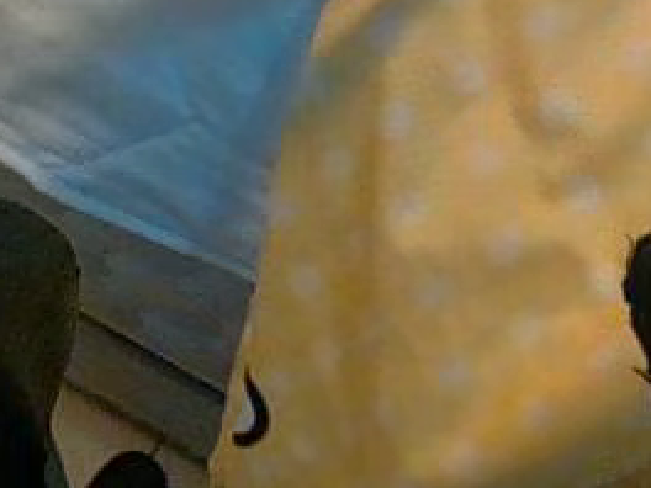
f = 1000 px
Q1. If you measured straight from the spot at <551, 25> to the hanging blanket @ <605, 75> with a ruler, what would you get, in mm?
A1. 23 mm

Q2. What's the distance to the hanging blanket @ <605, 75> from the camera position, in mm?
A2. 294 mm

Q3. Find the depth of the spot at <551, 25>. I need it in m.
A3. 0.301 m

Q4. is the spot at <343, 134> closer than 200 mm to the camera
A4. No

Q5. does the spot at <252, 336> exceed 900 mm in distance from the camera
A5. No

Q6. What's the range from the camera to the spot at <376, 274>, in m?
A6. 0.310 m

